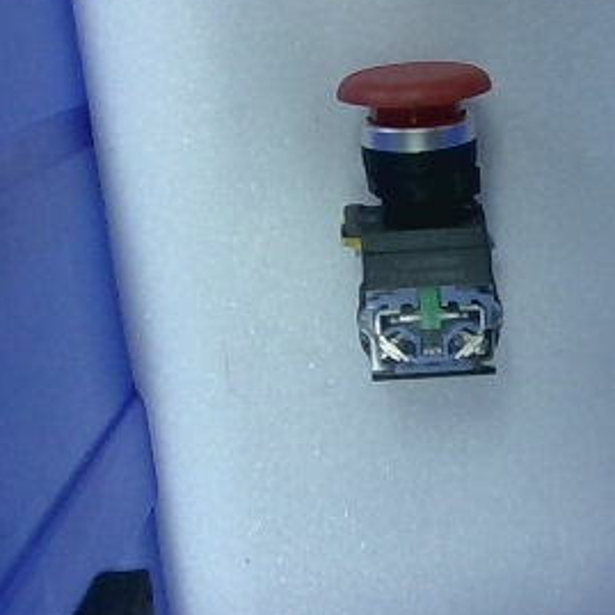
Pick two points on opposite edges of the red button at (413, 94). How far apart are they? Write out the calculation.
Physical size ~ 3.4 cm
Edges: (337, 94), (478, 94)
Size in pixels = 478 - 337 = 141 px
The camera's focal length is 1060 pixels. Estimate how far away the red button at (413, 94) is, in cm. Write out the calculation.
Depth = focal length * physical size / size in pixels = 1060 * 3.4 / 141 = 25.6 cm
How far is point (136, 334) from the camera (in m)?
0.30
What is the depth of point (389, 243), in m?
0.26
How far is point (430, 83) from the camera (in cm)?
25.2
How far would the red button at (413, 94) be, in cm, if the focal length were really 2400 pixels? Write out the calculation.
Depth = focal length * physical size / size in pixels = 2400 * 3.4 / 141 = 57.9 cm
